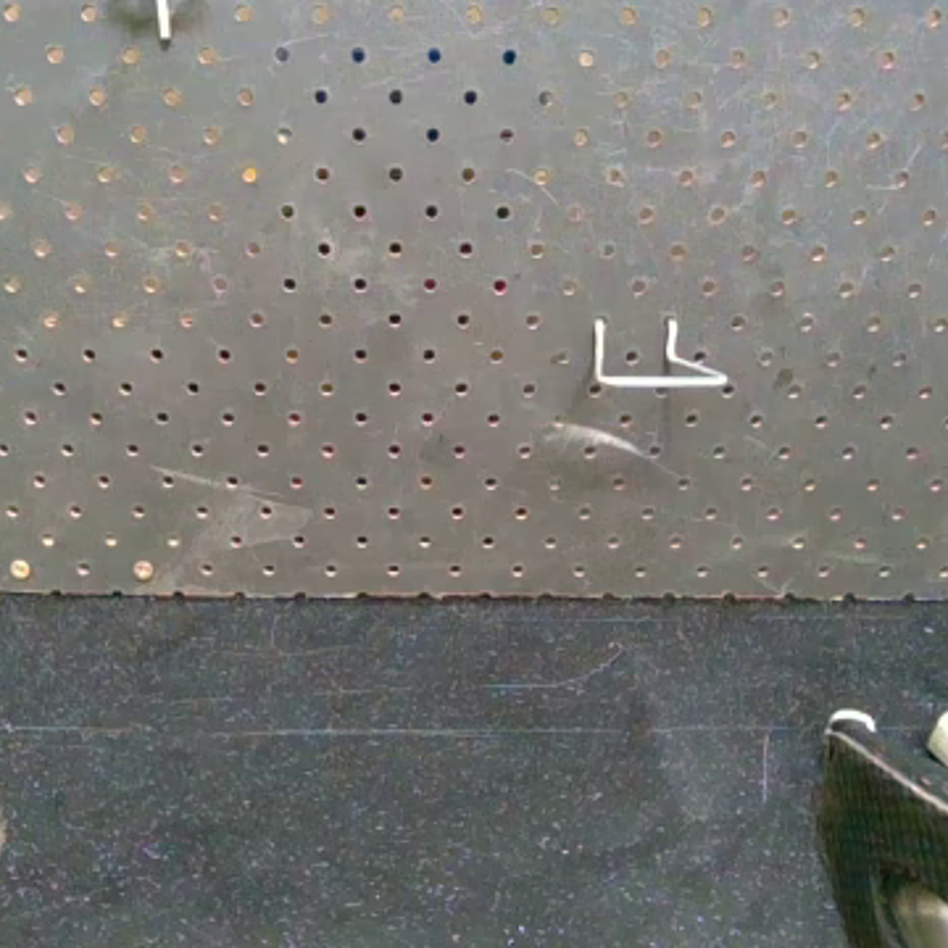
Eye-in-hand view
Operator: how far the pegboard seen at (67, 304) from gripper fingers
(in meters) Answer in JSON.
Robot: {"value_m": 0.272}
